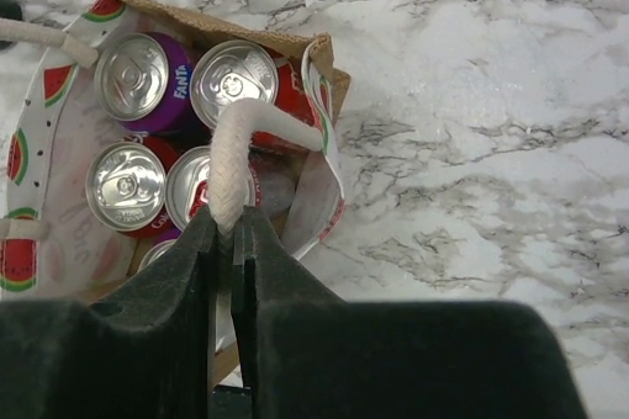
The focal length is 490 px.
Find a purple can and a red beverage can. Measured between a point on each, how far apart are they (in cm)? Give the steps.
Purple can: at (142, 74), depth: about 29.3 cm
Red beverage can: at (238, 70), depth: about 27.6 cm
Difference in the image plane: about 5.9 cm
Depth difference = 29.3 - 27.6 = 1.7 cm
Distance = sqrt(difference in the image plane^2 + depth difference^2) = sqrt(5.9^2 + 1.7^2) = 6.1 cm
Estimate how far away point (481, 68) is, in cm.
35.6
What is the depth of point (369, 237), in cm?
36.7
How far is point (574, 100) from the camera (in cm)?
33.9
